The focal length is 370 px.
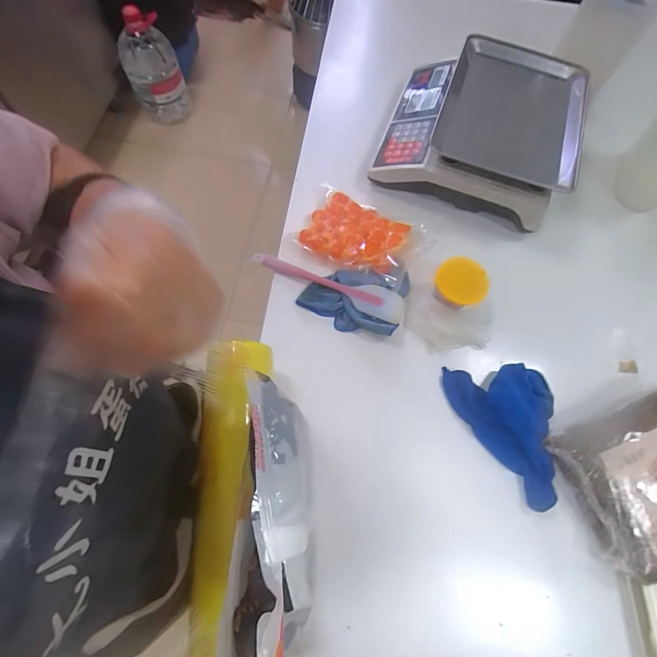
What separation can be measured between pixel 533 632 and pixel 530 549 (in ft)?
0.305

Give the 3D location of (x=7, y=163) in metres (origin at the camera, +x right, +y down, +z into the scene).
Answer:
(-0.213, -0.109, 0.245)

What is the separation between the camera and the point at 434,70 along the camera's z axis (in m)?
0.754

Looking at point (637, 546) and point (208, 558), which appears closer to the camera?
point (208, 558)

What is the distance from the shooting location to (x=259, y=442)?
27.6 cm

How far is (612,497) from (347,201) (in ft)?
1.921

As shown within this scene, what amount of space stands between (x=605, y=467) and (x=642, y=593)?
0.160m

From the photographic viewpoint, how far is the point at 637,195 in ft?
2.205

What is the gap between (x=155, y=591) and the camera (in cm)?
35.5

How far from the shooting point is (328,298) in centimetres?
60.0

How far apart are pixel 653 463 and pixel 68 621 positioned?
2.088ft

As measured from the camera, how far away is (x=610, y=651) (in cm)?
45.9

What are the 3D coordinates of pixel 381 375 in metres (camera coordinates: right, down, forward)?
(0.084, 0.075, 0.587)

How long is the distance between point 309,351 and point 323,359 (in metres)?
0.026

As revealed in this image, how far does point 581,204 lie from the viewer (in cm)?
69.4

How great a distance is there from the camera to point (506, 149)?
2.978 ft

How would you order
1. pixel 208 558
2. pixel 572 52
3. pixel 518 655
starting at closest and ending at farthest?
1. pixel 208 558
2. pixel 518 655
3. pixel 572 52

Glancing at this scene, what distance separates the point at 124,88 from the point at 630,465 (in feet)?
8.880

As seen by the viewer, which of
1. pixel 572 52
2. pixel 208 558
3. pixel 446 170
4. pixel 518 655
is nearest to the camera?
pixel 208 558

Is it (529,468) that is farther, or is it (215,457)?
(529,468)

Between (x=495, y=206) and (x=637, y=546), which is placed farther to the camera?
(x=495, y=206)

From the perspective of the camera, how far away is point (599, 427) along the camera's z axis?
503 mm

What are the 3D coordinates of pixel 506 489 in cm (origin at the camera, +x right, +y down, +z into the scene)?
(24.7, 22.5, 51.3)
